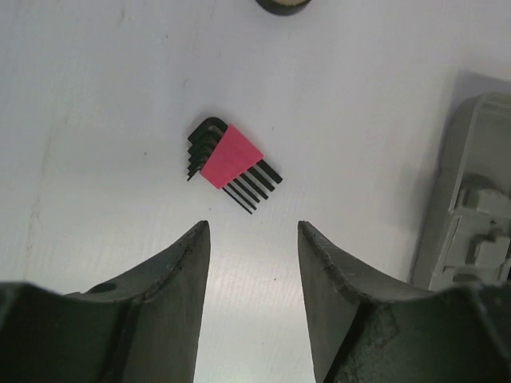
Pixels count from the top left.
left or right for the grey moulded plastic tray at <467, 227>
right

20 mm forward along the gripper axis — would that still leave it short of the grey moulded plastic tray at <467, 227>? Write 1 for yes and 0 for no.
1

